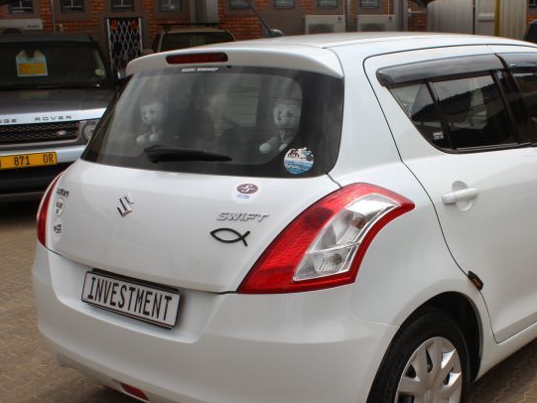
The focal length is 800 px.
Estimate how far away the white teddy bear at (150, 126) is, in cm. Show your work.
Edge pixels: (154, 101), (148, 145)
Physical size ≈ 17.6 cm
Size in the image = √((154 − 148)² + (145 − 101)²) = 44 px
Depth = focal length × physical size / size in the image = 800 × 17.6 / 44 = 320.0 cm
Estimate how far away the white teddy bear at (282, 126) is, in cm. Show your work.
Edge pixels: (293, 99), (272, 155)
Physical size ≈ 21.2 cm
Size in the image = √((293 − 272)² + (155 − 99)²) = 60 px
Depth = focal length × physical size / size in the image = 800 × 21.2 / 60 = 282.7 cm
